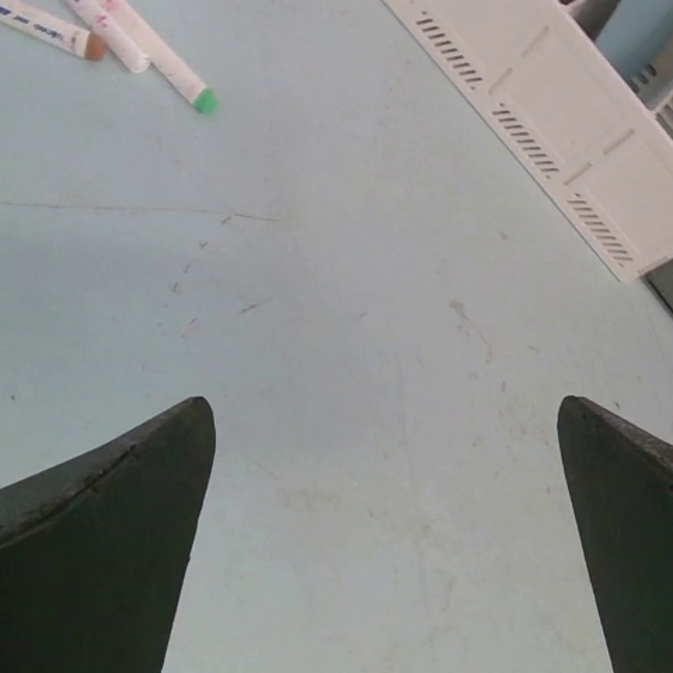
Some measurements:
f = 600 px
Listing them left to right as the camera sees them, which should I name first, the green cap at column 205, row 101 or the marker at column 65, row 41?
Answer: The marker
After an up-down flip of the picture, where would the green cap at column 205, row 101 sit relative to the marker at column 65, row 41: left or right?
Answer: Right
